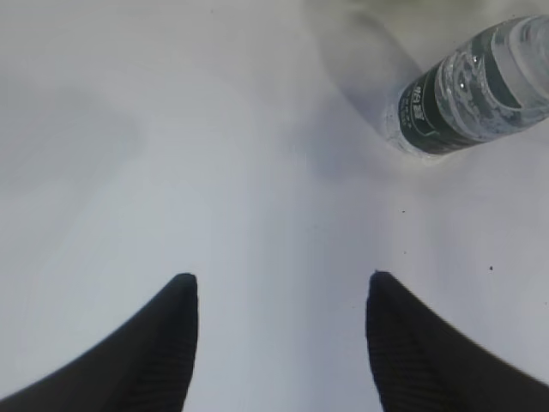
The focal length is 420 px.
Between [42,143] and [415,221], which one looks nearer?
[42,143]

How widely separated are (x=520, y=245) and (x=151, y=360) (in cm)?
34.6

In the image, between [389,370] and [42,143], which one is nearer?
[389,370]

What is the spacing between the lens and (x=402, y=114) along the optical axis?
0.992 feet

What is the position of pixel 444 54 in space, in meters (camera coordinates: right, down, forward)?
(0.139, -0.112, 0.347)

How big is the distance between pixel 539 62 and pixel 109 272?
290 mm

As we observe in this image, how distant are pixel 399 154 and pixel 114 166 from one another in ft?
0.717

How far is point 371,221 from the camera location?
1.088 feet

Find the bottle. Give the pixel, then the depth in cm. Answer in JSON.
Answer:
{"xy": [467, 90], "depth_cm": 23.1}

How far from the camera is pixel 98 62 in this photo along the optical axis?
0.313m

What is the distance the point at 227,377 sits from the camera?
1.021ft

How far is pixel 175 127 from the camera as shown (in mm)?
317

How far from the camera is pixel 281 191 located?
32.4 cm

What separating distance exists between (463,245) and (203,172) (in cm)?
21.4

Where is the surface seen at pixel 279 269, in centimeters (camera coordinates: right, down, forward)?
(0.3, 5.8, 32.0)

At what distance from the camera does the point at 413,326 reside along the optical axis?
0.088 m

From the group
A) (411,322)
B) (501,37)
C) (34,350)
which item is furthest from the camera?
(34,350)

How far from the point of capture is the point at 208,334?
0.311 m
